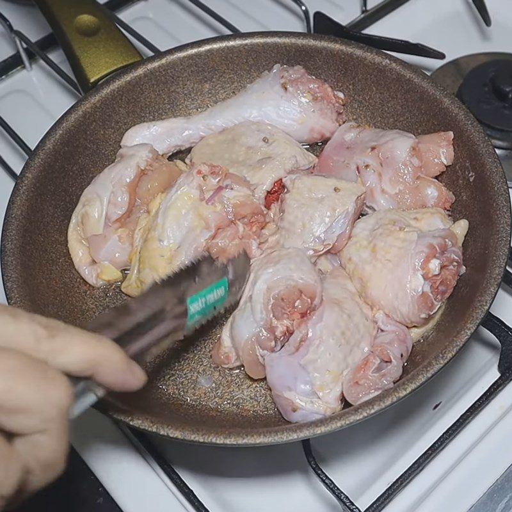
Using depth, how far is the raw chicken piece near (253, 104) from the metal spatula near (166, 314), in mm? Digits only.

178

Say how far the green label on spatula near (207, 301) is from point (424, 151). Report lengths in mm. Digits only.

151

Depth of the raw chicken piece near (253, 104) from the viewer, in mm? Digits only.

635

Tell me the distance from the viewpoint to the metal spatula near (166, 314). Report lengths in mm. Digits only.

503

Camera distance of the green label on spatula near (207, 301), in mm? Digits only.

530

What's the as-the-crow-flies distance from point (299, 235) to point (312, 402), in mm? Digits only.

93

